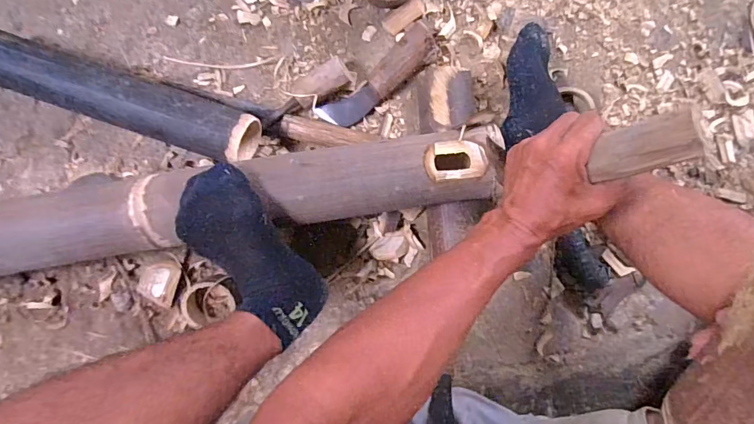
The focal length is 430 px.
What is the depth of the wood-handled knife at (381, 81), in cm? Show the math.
Opposite edges: (327, 122), (432, 34)
Actual size across the view ≈ 19.3 cm
Size in the image = sqrt((432 - 327)^2 + (122 - 34)^2) = 137 px
Depth = focal length * actual size / size in the image = 430 * 19.3 / 137 = 60.6 cm
